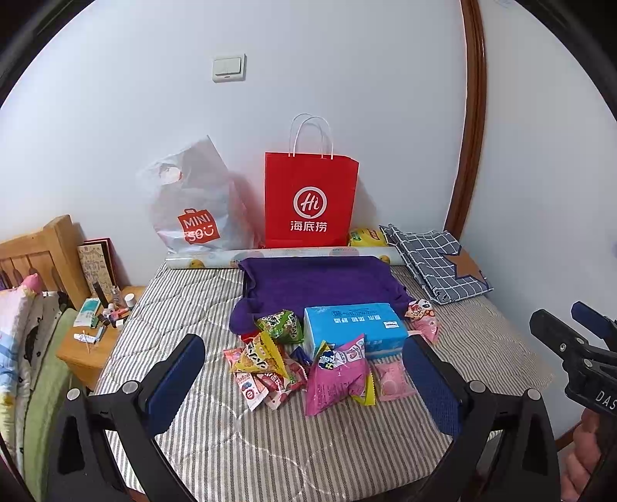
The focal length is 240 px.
<question>Depth estimate for the point at (x=500, y=190), please.
(A) 261 mm (B) 538 mm (C) 127 mm (D) 1107 mm</question>
<answer>B</answer>
<question>Seen from the camera, which is farther off, the blue box at (x=353, y=324) or the striped mattress at (x=185, y=309)?
(A) the striped mattress (B) the blue box</question>
<answer>A</answer>
<question>From this vantage point, how far off is the small pink sweet at (x=390, y=380)?
(A) 298 mm (B) 142 mm (C) 68 mm</question>
<answer>A</answer>
<question>is the purple cloth at (x=316, y=281) nearer to camera compared to the big pink packet at (x=337, y=377)
(A) Yes (B) No</question>
<answer>B</answer>
<question>Which is closer to the camera if you compare the point at (x=214, y=140) and the yellow packet at (x=262, y=353)?
(A) the yellow packet at (x=262, y=353) (B) the point at (x=214, y=140)</question>
<answer>A</answer>
<question>Which object has the greater depth, the green packet at (x=281, y=326) or the checked cloth at (x=435, y=263)?
(A) the checked cloth (B) the green packet</question>
<answer>A</answer>
<question>What's the depth of the red paper bag at (x=310, y=201) in this frame?
(A) 289 mm (B) 584 mm</question>
<answer>B</answer>
<question>i need the depth for the grey plastic bag at (x=192, y=204)
(A) 685 mm (B) 489 mm (C) 349 mm (D) 250 mm</question>
<answer>B</answer>
